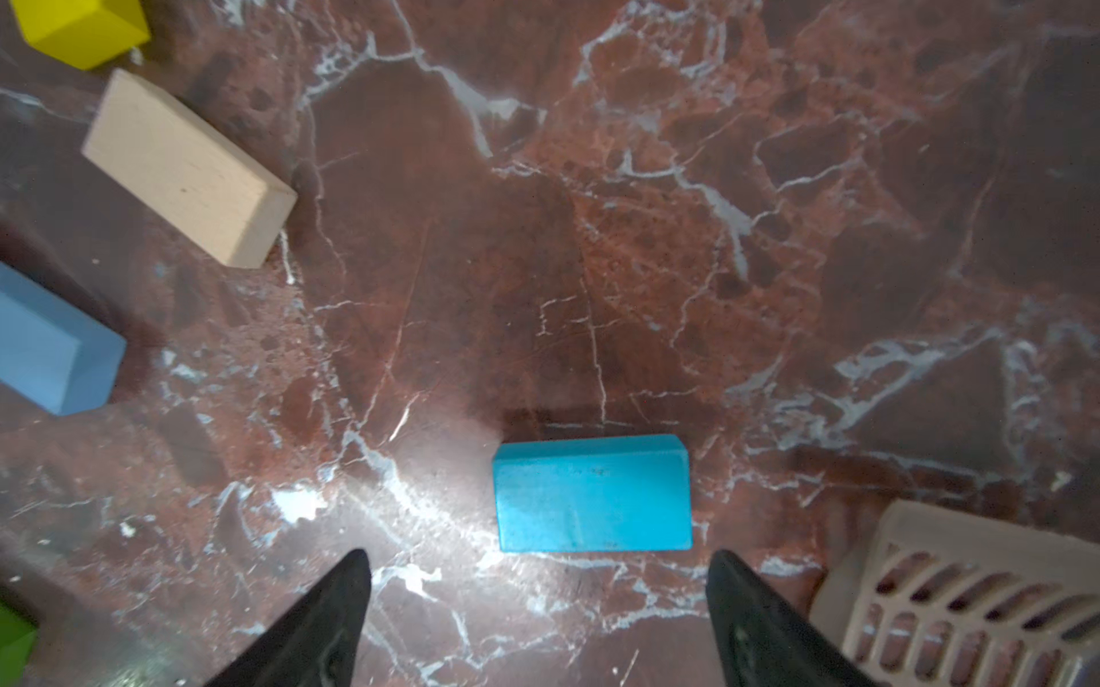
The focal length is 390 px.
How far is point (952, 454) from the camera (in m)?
0.120
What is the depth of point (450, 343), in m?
0.134
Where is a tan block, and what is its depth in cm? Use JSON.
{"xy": [183, 169], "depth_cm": 12.2}
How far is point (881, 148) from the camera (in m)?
0.112
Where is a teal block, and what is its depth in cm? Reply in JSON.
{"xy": [591, 494], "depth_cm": 12.1}
